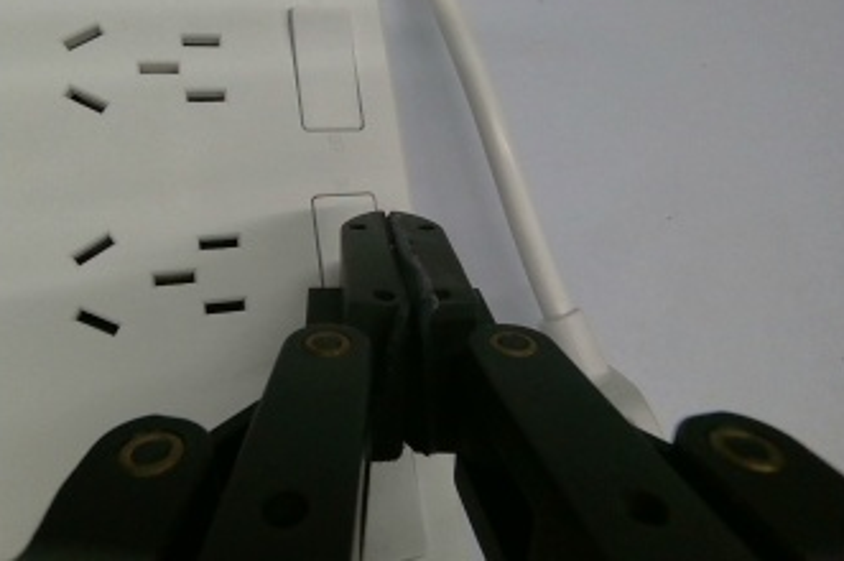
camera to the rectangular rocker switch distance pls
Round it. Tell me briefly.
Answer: Depth: 5 in.
